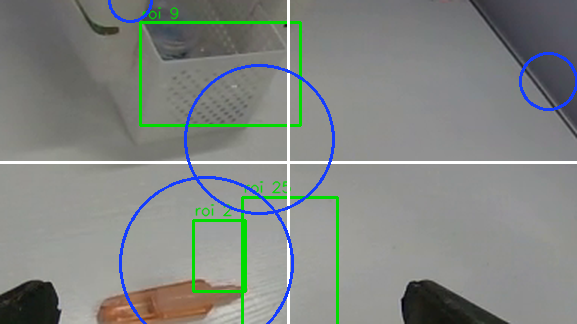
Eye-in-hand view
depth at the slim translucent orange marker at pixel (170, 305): 16.9 inches.
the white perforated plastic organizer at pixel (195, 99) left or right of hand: Left.
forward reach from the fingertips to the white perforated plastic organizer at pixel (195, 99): 12.1 inches.
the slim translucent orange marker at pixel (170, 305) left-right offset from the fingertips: Left 2.1 inches.
